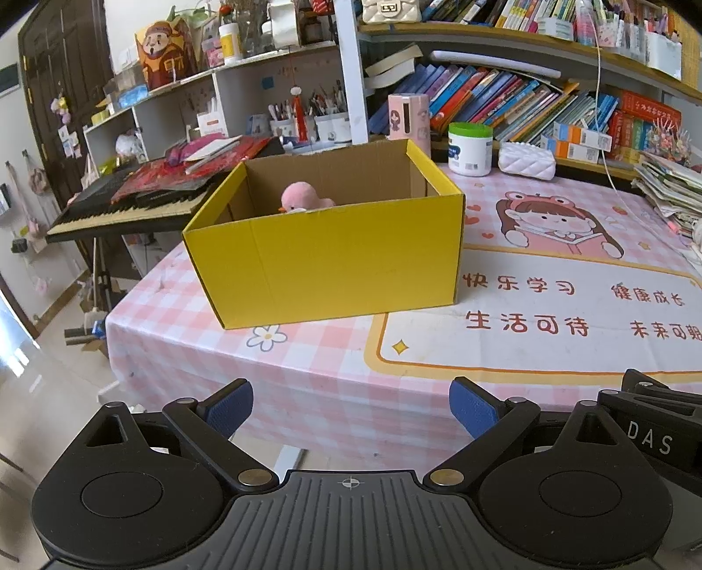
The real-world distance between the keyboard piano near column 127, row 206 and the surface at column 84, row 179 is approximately 124 cm.
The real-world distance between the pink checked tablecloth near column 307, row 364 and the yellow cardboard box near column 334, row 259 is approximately 9 cm.
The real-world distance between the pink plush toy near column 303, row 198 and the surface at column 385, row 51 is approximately 57 cm.
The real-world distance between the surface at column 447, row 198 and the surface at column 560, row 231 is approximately 29 cm.
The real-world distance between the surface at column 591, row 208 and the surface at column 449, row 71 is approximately 44 cm.
